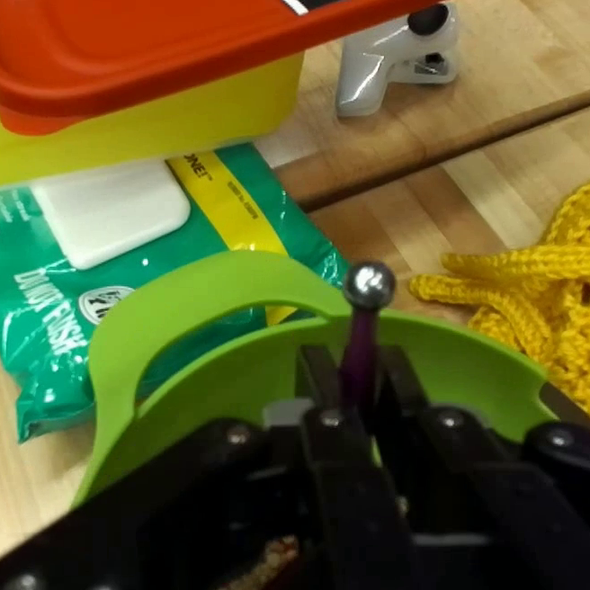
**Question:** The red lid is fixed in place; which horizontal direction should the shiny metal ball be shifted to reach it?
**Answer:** Left.

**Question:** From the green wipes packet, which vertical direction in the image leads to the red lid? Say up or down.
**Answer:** Up.

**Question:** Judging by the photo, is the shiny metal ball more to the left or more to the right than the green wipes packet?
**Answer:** Right.

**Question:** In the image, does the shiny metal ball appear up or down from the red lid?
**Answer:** Down.

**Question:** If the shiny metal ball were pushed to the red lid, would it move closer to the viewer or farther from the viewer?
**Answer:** Farther.

